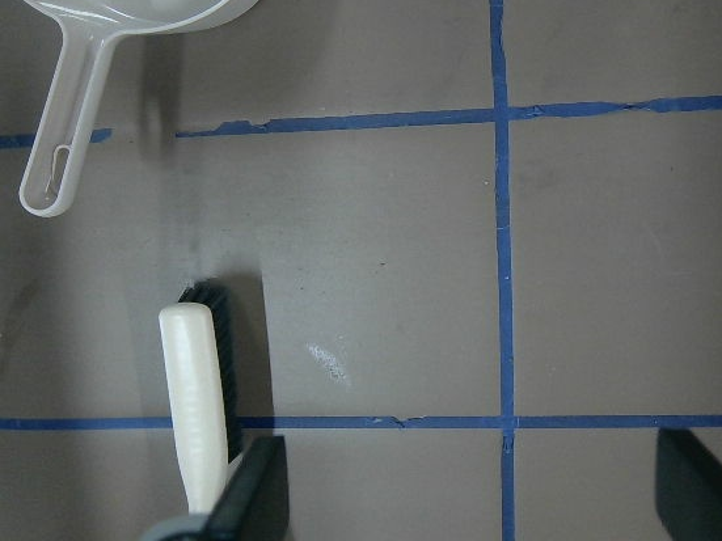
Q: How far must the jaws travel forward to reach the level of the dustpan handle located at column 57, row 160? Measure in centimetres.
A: About 25.2 centimetres.
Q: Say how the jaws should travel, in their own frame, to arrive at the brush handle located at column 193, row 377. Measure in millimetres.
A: 178 millimetres to the left, 83 millimetres down, 273 millimetres forward.
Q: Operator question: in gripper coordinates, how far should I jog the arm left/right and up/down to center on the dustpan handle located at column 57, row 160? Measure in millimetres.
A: 255 millimetres to the left, 74 millimetres up.
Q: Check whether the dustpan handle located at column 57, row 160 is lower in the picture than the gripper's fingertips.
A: No.
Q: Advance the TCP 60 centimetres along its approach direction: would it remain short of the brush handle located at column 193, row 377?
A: No.
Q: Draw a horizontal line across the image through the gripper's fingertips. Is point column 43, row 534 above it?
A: No.
